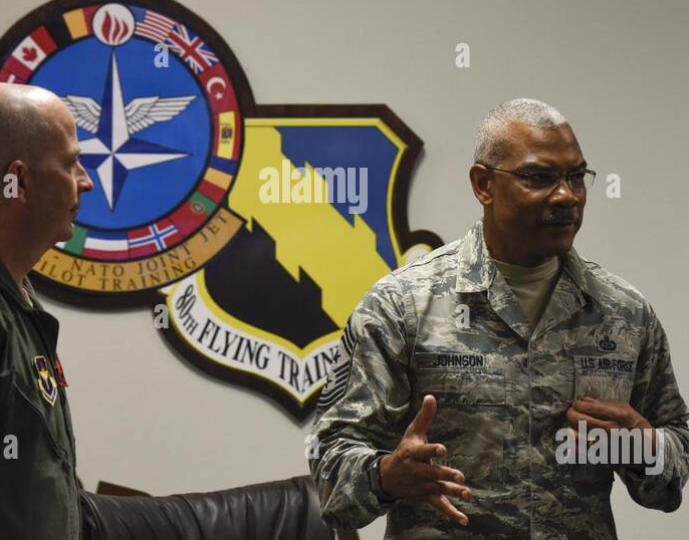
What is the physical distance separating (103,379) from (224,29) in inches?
41.3

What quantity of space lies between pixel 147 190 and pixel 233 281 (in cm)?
35

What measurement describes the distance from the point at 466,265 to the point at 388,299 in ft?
0.54

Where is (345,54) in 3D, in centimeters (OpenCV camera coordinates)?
(0, -61, 365)

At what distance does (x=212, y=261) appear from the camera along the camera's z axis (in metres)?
3.62

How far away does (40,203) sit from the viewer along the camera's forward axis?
2.09 metres

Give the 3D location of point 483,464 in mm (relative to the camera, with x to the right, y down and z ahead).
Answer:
(251, 351, 2346)

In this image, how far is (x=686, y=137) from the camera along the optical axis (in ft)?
12.3

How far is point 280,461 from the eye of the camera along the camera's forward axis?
12.0 feet

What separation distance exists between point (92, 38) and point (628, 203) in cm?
160

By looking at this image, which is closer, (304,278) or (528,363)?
(528,363)

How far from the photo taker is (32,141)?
208 cm

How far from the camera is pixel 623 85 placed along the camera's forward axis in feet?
12.2

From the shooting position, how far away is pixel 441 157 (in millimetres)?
3680

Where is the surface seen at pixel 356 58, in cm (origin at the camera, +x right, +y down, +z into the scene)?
(3, -60, 365)

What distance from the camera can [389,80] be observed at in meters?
3.66

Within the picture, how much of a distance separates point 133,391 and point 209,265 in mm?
421

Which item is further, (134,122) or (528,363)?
(134,122)

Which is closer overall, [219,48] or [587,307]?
[587,307]

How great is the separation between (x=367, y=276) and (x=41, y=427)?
1.77 metres

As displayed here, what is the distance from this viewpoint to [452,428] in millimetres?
2364
